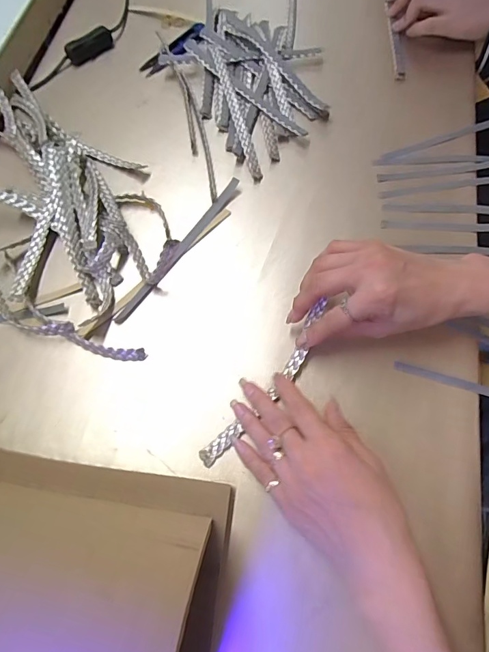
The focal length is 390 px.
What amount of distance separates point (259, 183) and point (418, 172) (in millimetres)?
166

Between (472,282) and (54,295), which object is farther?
(54,295)

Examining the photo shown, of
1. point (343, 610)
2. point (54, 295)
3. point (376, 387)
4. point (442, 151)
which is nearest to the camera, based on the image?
point (343, 610)

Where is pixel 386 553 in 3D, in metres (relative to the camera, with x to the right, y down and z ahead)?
(0.089, 0.143, 0.244)

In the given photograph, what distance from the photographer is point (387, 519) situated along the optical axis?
0.255 metres

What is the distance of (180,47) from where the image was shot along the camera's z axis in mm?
473

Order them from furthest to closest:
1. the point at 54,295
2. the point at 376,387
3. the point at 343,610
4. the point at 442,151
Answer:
1. the point at 442,151
2. the point at 54,295
3. the point at 376,387
4. the point at 343,610

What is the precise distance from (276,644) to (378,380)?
211 mm

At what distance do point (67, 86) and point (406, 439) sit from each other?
0.531 metres

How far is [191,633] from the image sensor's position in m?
0.263

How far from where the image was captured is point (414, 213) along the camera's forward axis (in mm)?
394

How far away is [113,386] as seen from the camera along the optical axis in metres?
0.345

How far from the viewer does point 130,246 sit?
386 millimetres

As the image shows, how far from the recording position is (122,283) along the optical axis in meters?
0.378

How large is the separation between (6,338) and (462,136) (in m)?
0.505

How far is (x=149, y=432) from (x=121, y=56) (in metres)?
0.467

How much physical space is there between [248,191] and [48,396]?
27.7 cm

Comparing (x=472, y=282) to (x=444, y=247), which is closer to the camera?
(x=472, y=282)

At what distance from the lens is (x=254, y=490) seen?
0.307 metres

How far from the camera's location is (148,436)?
1.066 ft

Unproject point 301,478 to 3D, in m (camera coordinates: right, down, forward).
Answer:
(0.039, 0.105, 0.266)

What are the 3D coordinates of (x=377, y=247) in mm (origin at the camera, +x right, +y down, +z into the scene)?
(102, -60, 302)

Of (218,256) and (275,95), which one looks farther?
(275,95)
